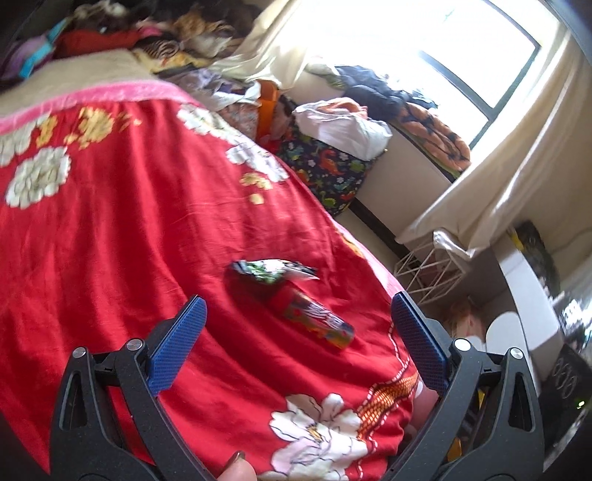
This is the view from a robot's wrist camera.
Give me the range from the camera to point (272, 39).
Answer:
1.08 metres.
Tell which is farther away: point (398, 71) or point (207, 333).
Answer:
Point (398, 71).
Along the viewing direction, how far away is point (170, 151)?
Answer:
0.28 metres.
